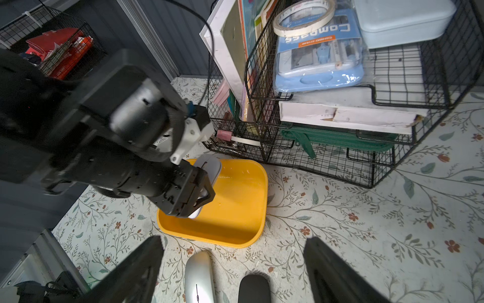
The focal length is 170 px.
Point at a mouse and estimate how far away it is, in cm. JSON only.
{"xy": [199, 281], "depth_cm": 32.8}
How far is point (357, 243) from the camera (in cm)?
30.2
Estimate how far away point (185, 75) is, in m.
0.787
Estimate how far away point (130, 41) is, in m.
0.616
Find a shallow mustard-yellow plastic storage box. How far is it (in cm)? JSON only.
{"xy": [229, 222], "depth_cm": 38.2}
